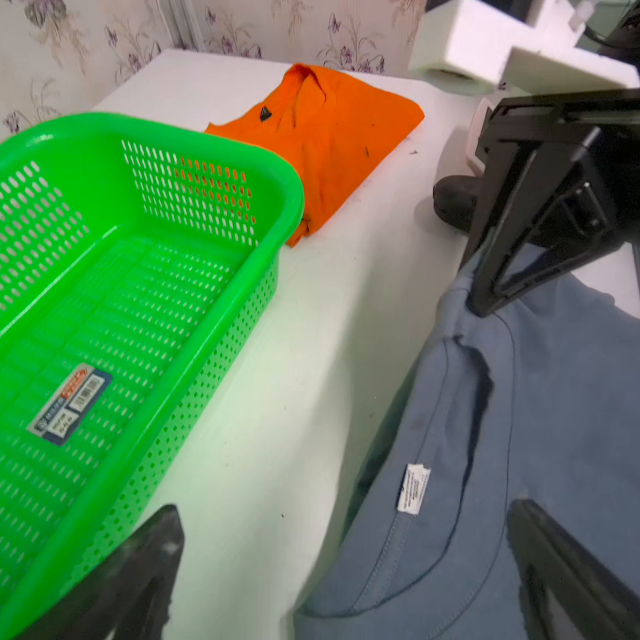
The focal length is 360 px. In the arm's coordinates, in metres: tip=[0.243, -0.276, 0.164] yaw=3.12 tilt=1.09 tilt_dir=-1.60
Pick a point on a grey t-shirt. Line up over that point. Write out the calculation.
Grey t-shirt: at (540, 406)
Where the gripper would land: (350, 558)
Gap right in the picture: about 0.138 m
Gap up in the picture: about 0.086 m
Picture right, in the arm's axes = (cos(yaw), sin(yaw)) = (cos(3.12), sin(3.12)) = (-1.000, 0.022)
Picture up, in the arm's axes = (-sin(yaw), cos(yaw)) = (-0.022, -1.000)
Move = gap right * picture right + gap up * picture up = 0.138 * (-1.000, 0.022) + 0.086 * (-0.022, -1.000) = (-0.140, -0.083) m
Goal = tip + move = (0.243, -0.276) + (-0.140, -0.083) = (0.103, -0.359) m
Distance to move = sqrt((-0.140)^2 + (-0.083)^2) = 0.163 m
Lined up already (within 0.02 m)? 0.163 >= 0.02, so no
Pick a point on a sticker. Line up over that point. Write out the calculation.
Sticker: at (54, 424)
Where the gripper would land: (350, 558)
Gap right in the picture: about -0.218 m
Gap up in the picture: about 0.081 m
Picture right, in the arm's axes = (cos(yaw), sin(yaw)) = (cos(3.12), sin(3.12)) = (-1.000, 0.022)
Picture up, in the arm's axes = (-sin(yaw), cos(yaw)) = (-0.022, -1.000)
Move = gap right * picture right + gap up * picture up = -0.218 * (-1.000, 0.022) + 0.081 * (-0.022, -1.000) = (0.216, -0.086) m
Goal = tip + move = (0.243, -0.276) + (0.216, -0.086) = (0.459, -0.362) m
Distance to move = sqrt(0.216^2 + (-0.086)^2) = 0.232 m
Lined up already (within 0.02 m)? 0.232 >= 0.02, so no
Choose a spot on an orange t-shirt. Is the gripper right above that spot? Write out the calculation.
Orange t-shirt: at (329, 123)
Where the gripper would land: (350, 558)
Gap right in the picture: about -0.022 m
Gap up in the picture: about 0.430 m
Picture right, in the arm's axes = (cos(yaw), sin(yaw)) = (cos(3.12), sin(3.12)) = (-1.000, 0.022)
Picture up, in the arm's axes = (-sin(yaw), cos(yaw)) = (-0.022, -1.000)
Move = gap right * picture right + gap up * picture up = -0.022 * (-1.000, 0.022) + 0.430 * (-0.022, -1.000) = (0.013, -0.430) m
Goal = tip + move = (0.243, -0.276) + (0.013, -0.430) = (0.256, -0.706) m
Distance to move = sqrt(0.013^2 + (-0.430)^2) = 0.430 m
Lined up (within 0.02 m)? 0.430 >= 0.02, so no
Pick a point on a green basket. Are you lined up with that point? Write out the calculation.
Green basket: at (94, 247)
Where the gripper would land: (350, 558)
Gap right in the picture: about -0.249 m
Gap up in the picture: about 0.244 m
Picture right, in the arm's axes = (cos(yaw), sin(yaw)) = (cos(3.12), sin(3.12)) = (-1.000, 0.022)
Picture up, in the arm's axes = (-sin(yaw), cos(yaw)) = (-0.022, -1.000)
Move = gap right * picture right + gap up * picture up = -0.249 * (-1.000, 0.022) + 0.244 * (-0.022, -1.000) = (0.244, -0.249) m
Goal = tip + move = (0.243, -0.276) + (0.244, -0.249) = (0.487, -0.525) m
Distance to move = sqrt(0.244^2 + (-0.249)^2) = 0.349 m
Lined up (within 0.02 m)? 0.349 >= 0.02, so no
